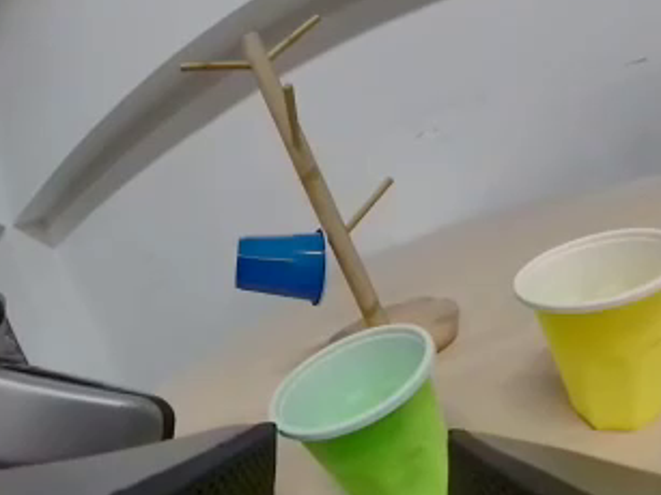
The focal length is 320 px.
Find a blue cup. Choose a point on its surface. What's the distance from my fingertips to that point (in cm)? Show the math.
Where the fingertips would meet: pixel (343, 415), depth ≈ 10.7 cm
Blue cup: pixel (272, 263), depth ≈ 27.0 cm
Forward = object depth − fingertip depth = 27.0 − 10.7 = 16.3 cm
Right of the fingertips ≈ -7.0 cm
Down from the fingertips ≈ -5.2 cm
Distance = √(forward² + right² + down²) = √(16.3² + (-7.0)² + (-5.2)²) = 18.5 cm
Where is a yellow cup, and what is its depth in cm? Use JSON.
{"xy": [627, 382], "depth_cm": 10.7}
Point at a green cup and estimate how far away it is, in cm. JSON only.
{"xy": [354, 425], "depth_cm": 9.8}
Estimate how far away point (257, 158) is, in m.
0.905
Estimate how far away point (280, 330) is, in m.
0.559
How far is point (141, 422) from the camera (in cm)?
9.4
